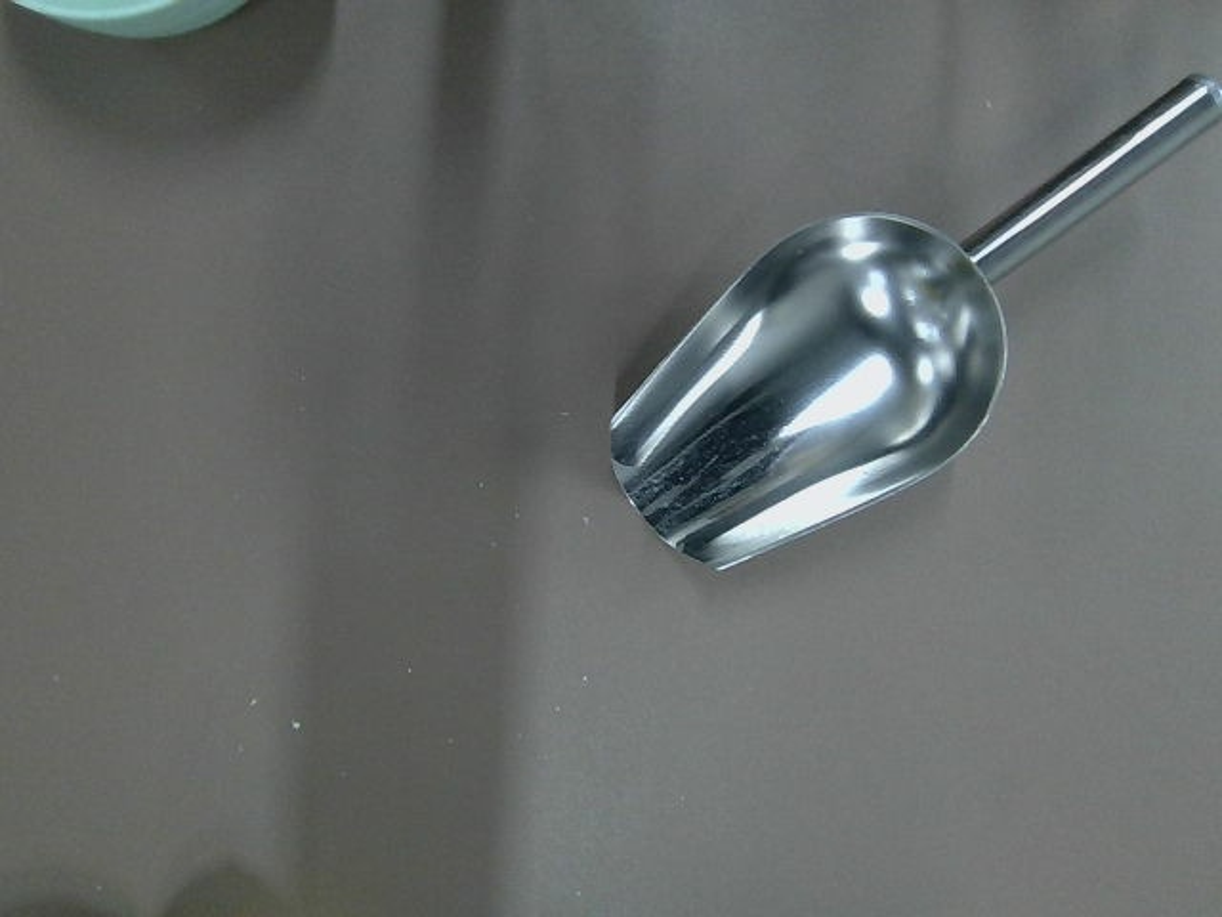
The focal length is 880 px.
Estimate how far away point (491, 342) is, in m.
0.350
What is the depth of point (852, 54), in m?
0.344
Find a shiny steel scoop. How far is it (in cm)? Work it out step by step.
Pixel: (820, 392)
Endpoints: (886, 214), (983, 422)
Apparent size = sqrt((983 - 886)^2 + (422 - 214)^2) = 230 px
Physical size ≈ 8.0 cm
Depth = focal length * physical size / apparent size = 880 * 8.0 / 230 = 30.6 cm
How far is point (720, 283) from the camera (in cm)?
34.8
